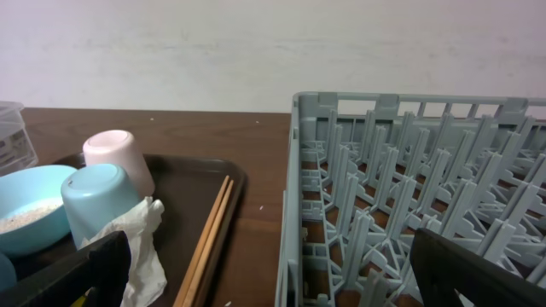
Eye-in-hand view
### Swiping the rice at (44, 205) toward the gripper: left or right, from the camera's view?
right

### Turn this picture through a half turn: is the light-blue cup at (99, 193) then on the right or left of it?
right

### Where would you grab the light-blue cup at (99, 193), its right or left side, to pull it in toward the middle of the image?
right

